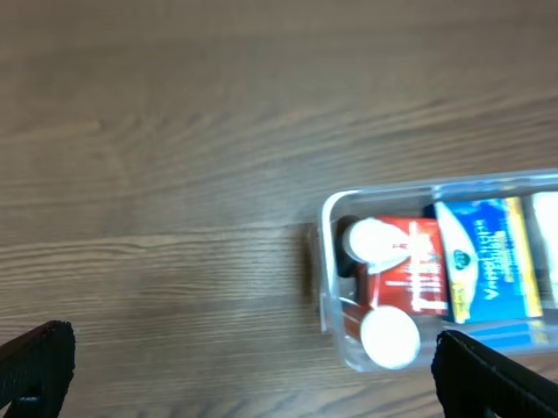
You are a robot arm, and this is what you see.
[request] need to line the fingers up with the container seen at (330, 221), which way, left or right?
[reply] Easy: right.
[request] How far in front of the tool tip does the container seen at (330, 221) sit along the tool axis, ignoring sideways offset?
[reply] It's 7.0 in.
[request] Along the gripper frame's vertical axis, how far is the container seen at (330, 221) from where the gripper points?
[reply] Move 2.3 in down.
